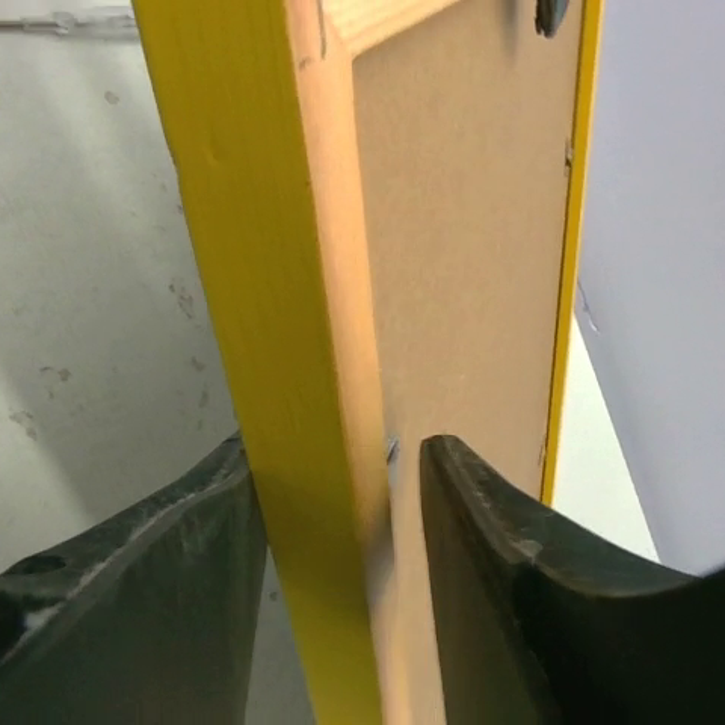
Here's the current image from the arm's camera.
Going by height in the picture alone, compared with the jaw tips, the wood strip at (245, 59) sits higher.
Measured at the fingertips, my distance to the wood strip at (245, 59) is 91 mm.
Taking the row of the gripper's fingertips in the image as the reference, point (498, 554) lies below it.
